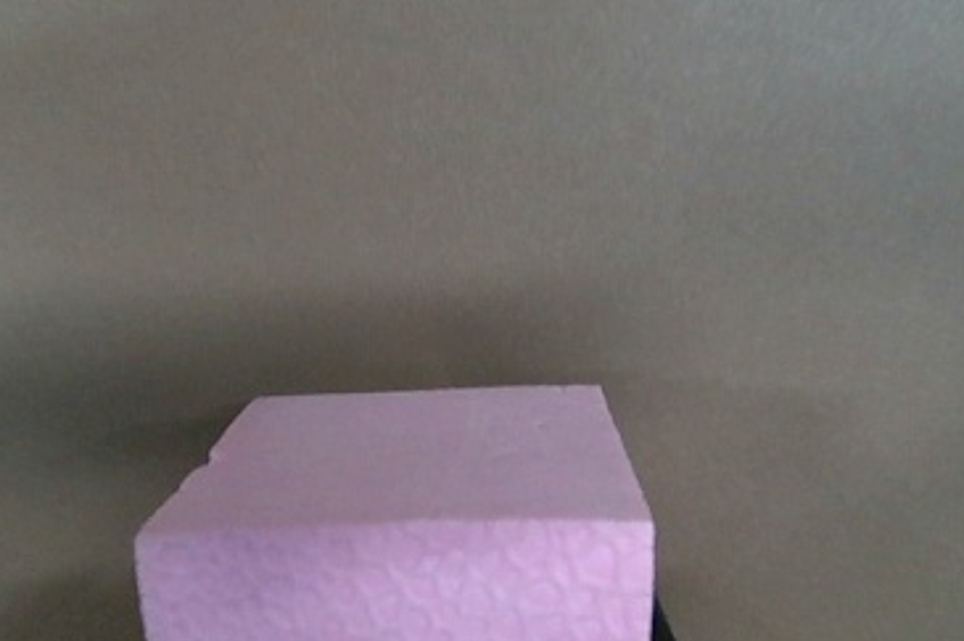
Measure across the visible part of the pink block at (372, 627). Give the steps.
True size ~ 5.6 cm
Edges: (146, 627), (648, 627)
Size in pixels = 648 - 146 = 502 px
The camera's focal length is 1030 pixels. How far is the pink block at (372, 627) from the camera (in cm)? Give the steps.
Distance = focal length * true size / size in pixels = 1030 * 5.6 / 502 = 11.5 cm
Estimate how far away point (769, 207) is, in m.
0.184
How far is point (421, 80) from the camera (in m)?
0.186
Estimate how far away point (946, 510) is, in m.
0.188
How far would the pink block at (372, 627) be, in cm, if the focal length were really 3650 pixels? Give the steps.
Distance = focal length * true size / size in pixels = 3650 * 5.6 / 502 = 40.7 cm
